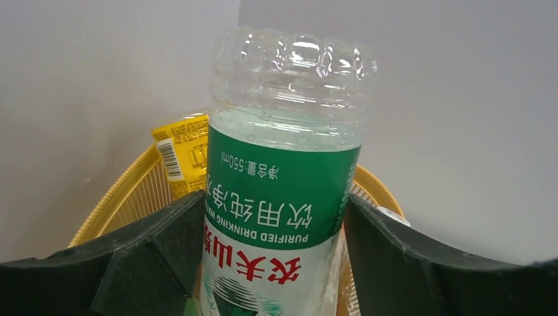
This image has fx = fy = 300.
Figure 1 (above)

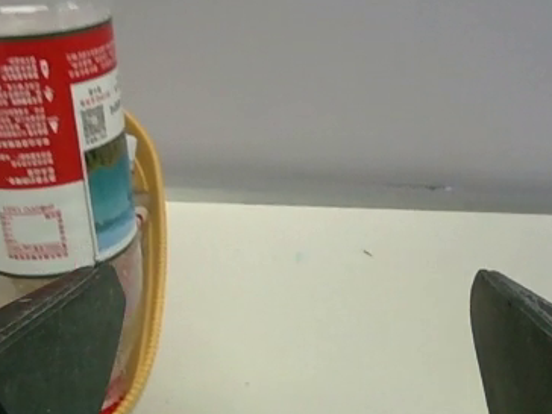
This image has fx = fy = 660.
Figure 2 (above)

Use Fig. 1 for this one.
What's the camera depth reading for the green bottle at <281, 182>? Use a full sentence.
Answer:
The z-distance from the camera to the green bottle at <281, 182> is 0.11 m.
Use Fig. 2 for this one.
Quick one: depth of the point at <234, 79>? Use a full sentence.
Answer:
The range from the camera to the point at <234, 79> is 0.69 m.
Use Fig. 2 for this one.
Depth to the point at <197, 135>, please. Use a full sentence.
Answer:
The estimated depth of the point at <197, 135> from the camera is 0.74 m.
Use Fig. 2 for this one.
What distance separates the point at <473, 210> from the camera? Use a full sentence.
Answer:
The point at <473, 210> appears at a camera distance of 0.89 m.
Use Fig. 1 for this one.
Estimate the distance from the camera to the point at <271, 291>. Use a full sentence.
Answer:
The range from the camera to the point at <271, 291> is 0.12 m.
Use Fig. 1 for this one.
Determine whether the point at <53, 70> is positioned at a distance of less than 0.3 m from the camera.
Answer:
yes
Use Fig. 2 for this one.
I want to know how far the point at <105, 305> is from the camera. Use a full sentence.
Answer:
The photo places the point at <105, 305> at a depth of 0.14 m.
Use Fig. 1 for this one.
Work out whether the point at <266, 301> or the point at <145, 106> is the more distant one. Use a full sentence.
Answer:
Of the point at <266, 301> and the point at <145, 106>, the one farther from the camera is the point at <145, 106>.
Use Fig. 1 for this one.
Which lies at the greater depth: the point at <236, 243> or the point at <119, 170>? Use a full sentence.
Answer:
Of the point at <236, 243> and the point at <119, 170>, the one with the larger depth is the point at <119, 170>.
